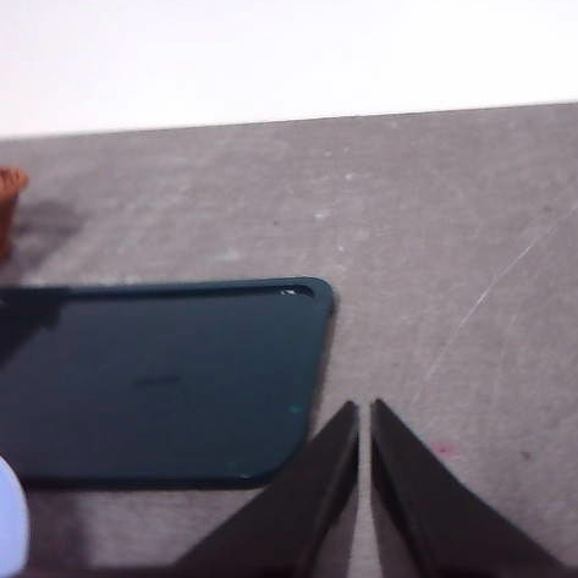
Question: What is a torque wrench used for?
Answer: It is used to tighten a nut or bolt to a specific torque.

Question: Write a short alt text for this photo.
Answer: A dark, shallow tray lies on a scuffed grey-brown surface in front of a pair of black gripper fingers.

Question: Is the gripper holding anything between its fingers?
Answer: No, there is nothing between the gripper's fingers.

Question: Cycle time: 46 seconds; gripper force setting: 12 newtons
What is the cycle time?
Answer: 46 seconds

Question: State whether the black tray seen at (x=143, y=379) appears left or right of the gripper.
Answer: left

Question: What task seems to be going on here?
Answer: The gripper may be about to pick something up or place something in the tray, but the photo doesn't show which.

Question: In gripper-forward terms, how far away is the black tray seen at (x=143, y=379) from the tips (mm)? Just the number.
Answer: 172

